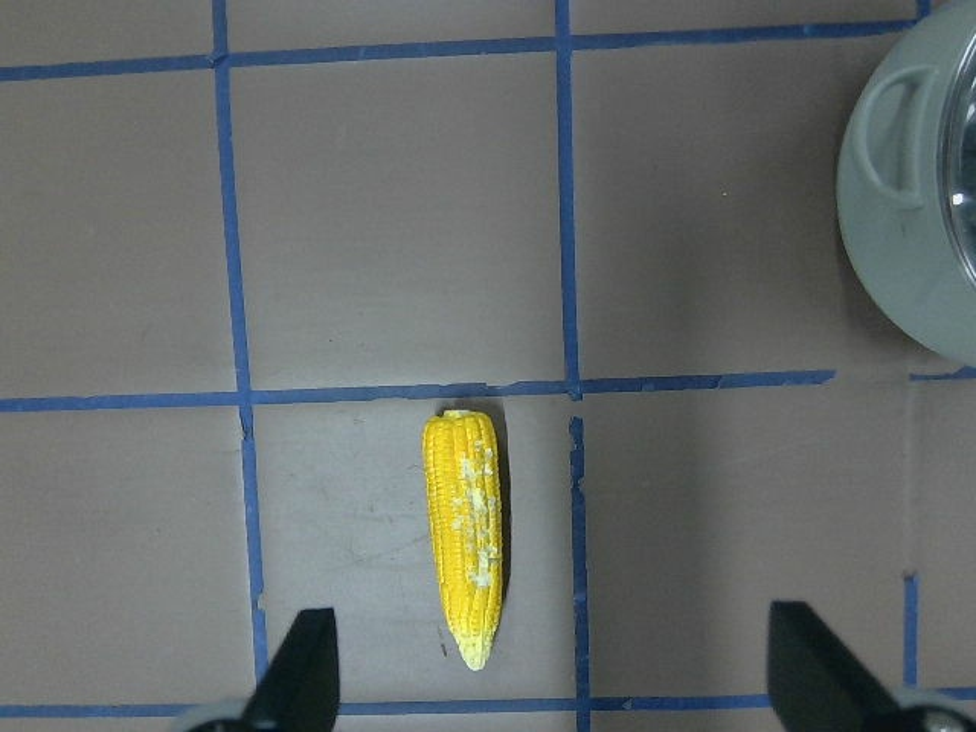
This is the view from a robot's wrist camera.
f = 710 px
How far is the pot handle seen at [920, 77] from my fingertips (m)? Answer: 0.367 m.
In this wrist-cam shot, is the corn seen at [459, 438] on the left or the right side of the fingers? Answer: Left.
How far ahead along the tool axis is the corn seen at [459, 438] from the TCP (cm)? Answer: 31.4 cm.
